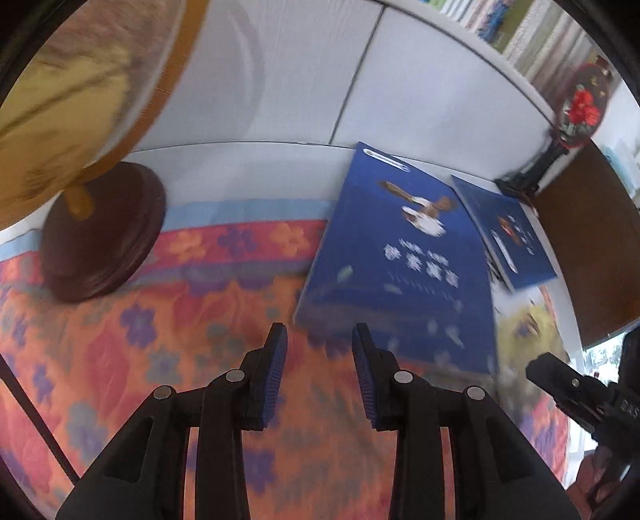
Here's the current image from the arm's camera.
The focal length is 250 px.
Answer this for the image: the surface at (x=397, y=64) closer to the camera than the surface at (x=274, y=354)? True or false? Answer: false
Which is nearest the camera out of the surface at (x=278, y=208) and the surface at (x=164, y=277)? Answer: the surface at (x=164, y=277)
How far back from the lens is the surface at (x=456, y=232) in meters? Answer: 0.219m
How far away does the surface at (x=330, y=122) sit from the point where this was shot in meters? Answer: 0.227m
Looking at this photo, what's the depth of the surface at (x=344, y=131) in meters? Answer: 0.241m
Give an estimate of the distance between the surface at (x=456, y=232) and the surface at (x=278, y=208). (in meters) Answer: 0.175m
